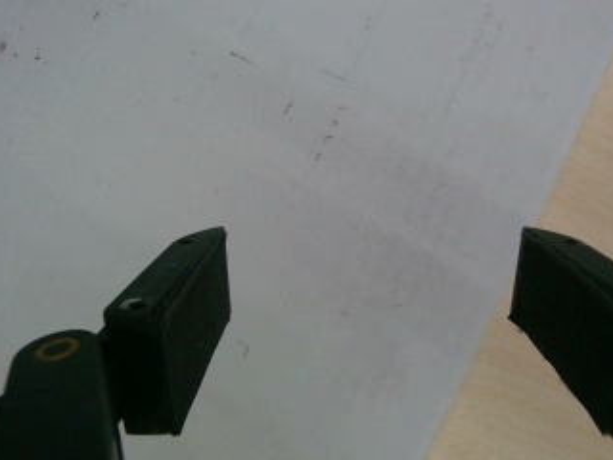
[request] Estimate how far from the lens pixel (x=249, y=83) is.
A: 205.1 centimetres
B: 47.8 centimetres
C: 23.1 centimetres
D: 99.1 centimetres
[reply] C
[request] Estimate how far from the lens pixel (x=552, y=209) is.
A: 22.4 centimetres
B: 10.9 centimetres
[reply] A
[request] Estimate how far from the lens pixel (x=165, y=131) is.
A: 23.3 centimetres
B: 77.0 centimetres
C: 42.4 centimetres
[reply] A
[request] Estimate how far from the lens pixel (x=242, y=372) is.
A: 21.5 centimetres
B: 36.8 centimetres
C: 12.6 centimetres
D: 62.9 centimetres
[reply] A
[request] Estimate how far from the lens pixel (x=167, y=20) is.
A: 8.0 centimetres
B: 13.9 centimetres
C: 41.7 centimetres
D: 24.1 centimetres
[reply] D
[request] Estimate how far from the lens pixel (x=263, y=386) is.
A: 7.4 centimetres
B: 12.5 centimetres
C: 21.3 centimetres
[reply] C
